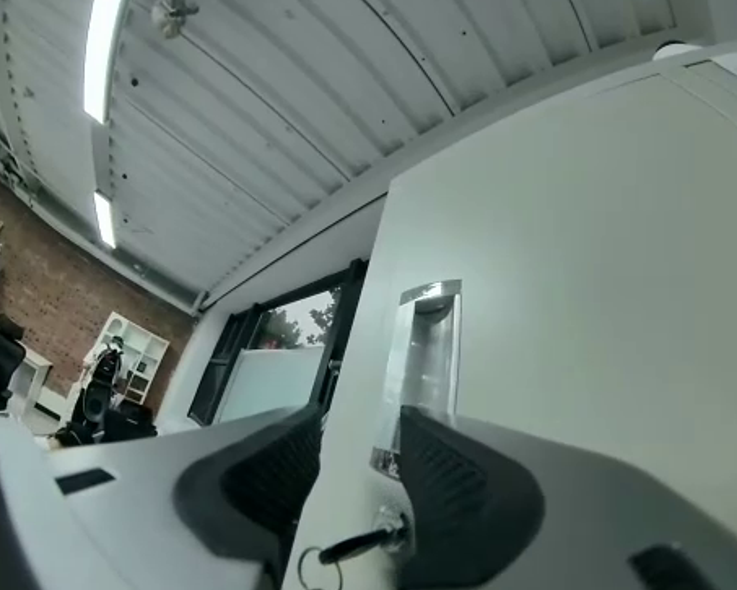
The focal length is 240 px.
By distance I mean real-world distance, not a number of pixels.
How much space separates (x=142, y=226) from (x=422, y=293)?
373.3cm

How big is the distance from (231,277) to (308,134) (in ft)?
7.412

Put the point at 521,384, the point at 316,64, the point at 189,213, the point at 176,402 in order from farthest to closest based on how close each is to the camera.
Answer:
the point at 176,402
the point at 189,213
the point at 316,64
the point at 521,384

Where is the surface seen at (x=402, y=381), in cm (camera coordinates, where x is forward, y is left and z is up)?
(13.1, -1.9, -4.7)

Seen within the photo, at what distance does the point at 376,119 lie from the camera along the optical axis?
3.741 ft

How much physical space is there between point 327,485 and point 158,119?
7.351ft

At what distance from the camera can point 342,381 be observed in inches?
6.46

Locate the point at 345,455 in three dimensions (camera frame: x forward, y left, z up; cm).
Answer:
(12.8, 1.3, -9.3)

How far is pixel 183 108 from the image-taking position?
3.652 feet

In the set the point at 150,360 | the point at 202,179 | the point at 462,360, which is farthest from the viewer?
the point at 150,360

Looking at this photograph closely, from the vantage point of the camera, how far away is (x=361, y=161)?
54.27 inches

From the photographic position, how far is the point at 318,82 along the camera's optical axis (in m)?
0.994

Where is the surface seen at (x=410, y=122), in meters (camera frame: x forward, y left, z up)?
(1.113, -0.225, 0.895)

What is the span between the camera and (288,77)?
97.6 centimetres

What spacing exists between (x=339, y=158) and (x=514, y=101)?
999 millimetres

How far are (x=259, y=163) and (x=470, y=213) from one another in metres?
1.767

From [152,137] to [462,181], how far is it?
2335 millimetres

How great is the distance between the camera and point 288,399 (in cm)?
151.2

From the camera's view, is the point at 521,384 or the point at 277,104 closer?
the point at 521,384

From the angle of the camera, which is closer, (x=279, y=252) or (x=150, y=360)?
(x=279, y=252)

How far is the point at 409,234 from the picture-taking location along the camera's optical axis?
0.198 m

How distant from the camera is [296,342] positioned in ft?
6.040

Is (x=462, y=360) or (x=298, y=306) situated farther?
(x=298, y=306)
